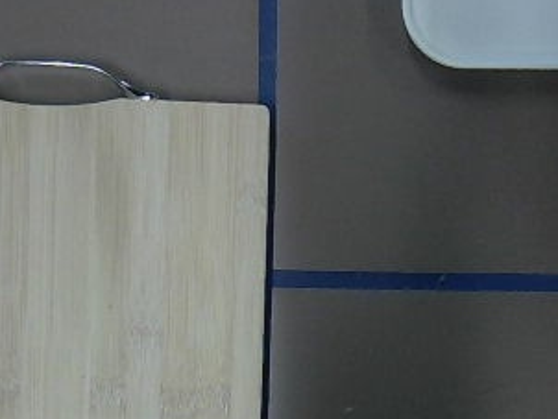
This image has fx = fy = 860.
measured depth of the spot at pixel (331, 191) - 480 mm
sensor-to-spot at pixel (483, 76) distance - 481 mm
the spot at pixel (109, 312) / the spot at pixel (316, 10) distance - 201 mm
